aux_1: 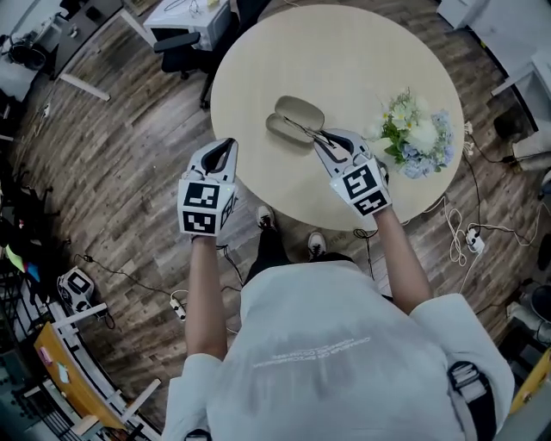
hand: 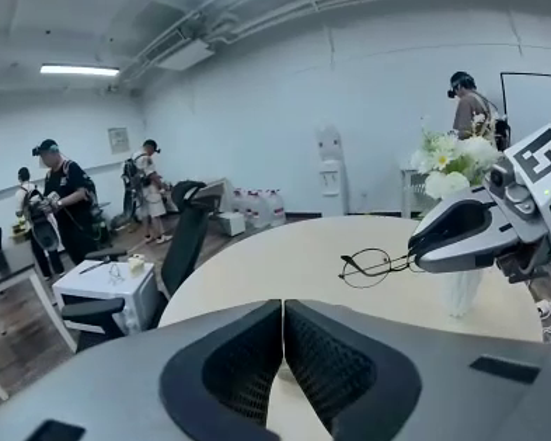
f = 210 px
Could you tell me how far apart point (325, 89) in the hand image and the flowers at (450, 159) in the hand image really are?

Roughly 2.66 m in a straight line.

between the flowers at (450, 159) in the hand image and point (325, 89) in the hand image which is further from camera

I think point (325, 89) in the hand image.

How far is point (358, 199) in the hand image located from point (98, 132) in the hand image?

About 4.70 m, straight-line.

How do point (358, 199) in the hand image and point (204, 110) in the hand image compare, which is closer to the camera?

Going with point (358, 199) in the hand image.

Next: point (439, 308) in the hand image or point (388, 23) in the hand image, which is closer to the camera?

Going with point (439, 308) in the hand image.

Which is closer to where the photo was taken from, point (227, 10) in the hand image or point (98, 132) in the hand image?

Should be point (227, 10) in the hand image.

